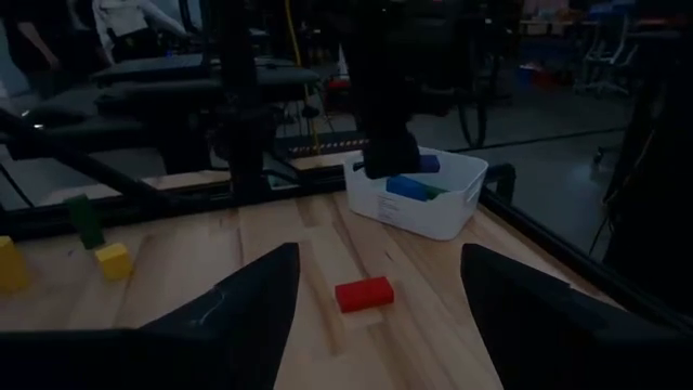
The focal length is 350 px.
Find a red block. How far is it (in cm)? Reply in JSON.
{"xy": [364, 294], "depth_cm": 38.3}
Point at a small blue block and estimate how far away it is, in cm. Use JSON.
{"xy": [403, 185], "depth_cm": 57.1}
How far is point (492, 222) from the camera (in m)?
0.536
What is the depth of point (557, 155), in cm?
301.3
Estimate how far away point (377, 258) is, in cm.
46.1
